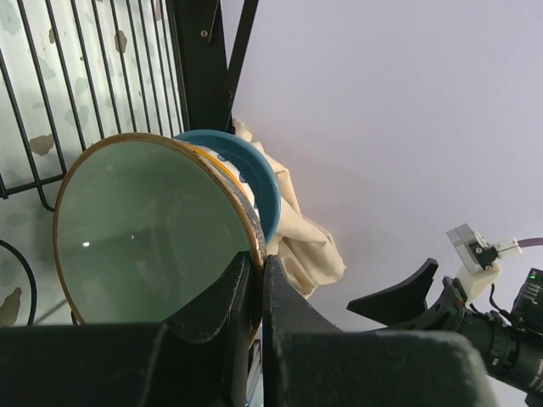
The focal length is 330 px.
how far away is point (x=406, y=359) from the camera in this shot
0.032 m
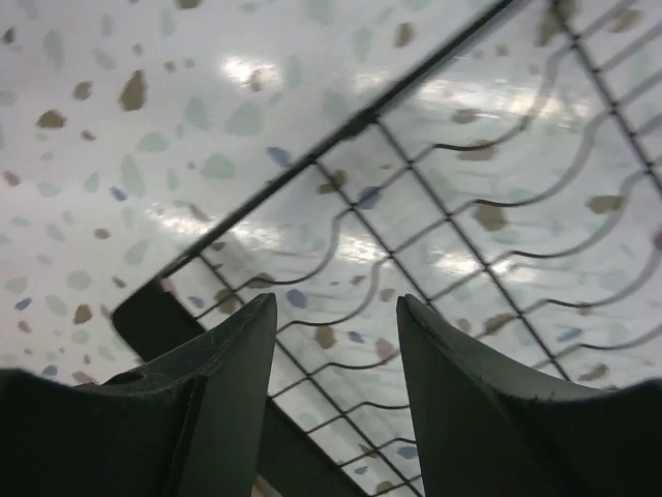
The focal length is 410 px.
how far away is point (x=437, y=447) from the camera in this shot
0.093 m
